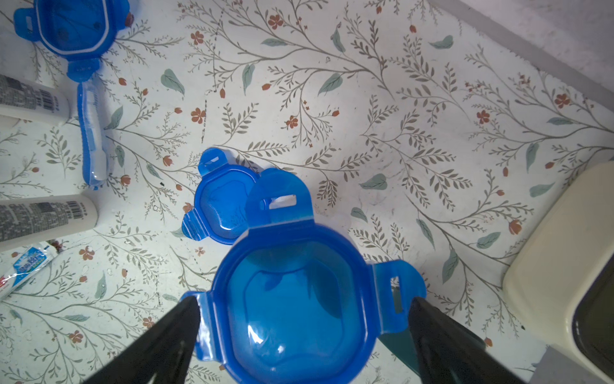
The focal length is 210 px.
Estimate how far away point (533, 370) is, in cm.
26.3
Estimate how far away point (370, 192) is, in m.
0.254
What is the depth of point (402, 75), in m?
0.249
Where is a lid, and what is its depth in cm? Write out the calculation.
Location: (216, 218)
Endpoints: (211, 237), (232, 165)
Size in the image = sqrt((232 - 211)^2 + (237 - 165)^2) = 75 px
True size: about 8.2 cm
Distance from the camera = focal length * true size / size in the image = 210 * 8.2 / 75 = 23.0 cm
